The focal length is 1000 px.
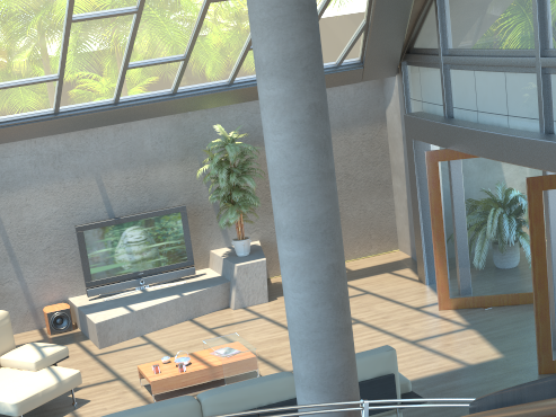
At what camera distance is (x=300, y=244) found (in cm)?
571

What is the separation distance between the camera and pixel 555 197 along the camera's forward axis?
9705 mm

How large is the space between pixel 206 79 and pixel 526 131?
417 cm

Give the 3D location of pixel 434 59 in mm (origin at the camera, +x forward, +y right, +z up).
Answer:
(12650, 1908, 1824)

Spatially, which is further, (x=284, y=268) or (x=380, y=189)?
(x=380, y=189)

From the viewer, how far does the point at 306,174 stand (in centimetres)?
564

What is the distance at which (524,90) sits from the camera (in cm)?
1056

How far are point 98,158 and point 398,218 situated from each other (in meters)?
4.71

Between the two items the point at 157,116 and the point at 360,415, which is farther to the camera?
the point at 157,116

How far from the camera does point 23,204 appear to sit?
13.4 metres

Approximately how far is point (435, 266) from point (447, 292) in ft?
1.16

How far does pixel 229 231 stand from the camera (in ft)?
47.9

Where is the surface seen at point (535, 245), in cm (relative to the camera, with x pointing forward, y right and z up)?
(979, 244, -36)

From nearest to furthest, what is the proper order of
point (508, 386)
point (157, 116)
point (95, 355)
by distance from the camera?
point (508, 386), point (95, 355), point (157, 116)

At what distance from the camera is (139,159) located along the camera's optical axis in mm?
13966

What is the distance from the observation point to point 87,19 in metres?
10.4

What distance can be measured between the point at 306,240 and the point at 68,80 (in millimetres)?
6639

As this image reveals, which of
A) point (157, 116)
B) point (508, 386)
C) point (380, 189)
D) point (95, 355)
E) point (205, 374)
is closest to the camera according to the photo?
point (508, 386)

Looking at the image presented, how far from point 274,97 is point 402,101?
29.8ft

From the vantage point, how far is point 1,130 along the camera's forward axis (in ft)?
39.6

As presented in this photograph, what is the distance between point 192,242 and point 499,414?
12.5 meters

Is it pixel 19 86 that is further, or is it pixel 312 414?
pixel 19 86

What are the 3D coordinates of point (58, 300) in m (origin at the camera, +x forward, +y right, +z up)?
(13.79, -3.08, -1.28)
